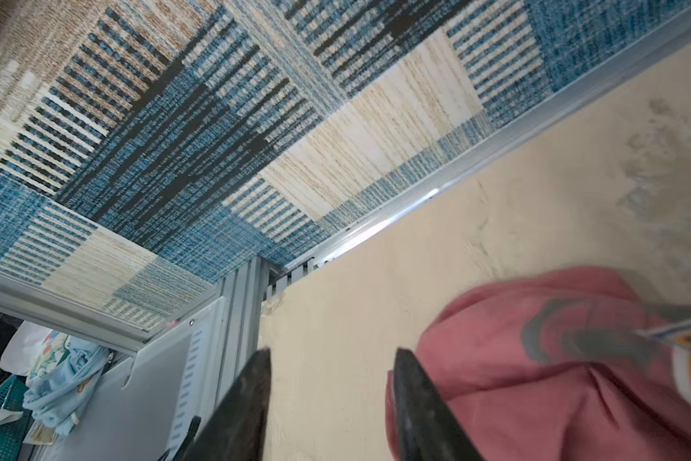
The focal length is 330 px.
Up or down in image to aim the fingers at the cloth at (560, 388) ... down
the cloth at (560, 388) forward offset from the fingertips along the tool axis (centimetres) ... 4
